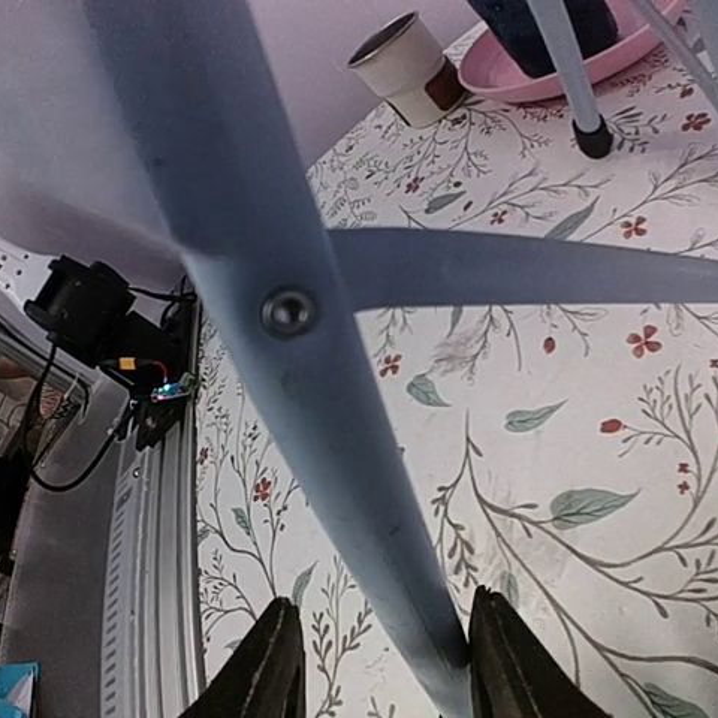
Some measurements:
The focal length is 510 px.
- What move in the plane perpendicular to the gripper's axis makes the tool tip face the small white cup head-on, in mm?
= right: 18 / up: 144
- Tell me how much farther the gripper must advance to line up with the small white cup. Give it in mm.
= 364
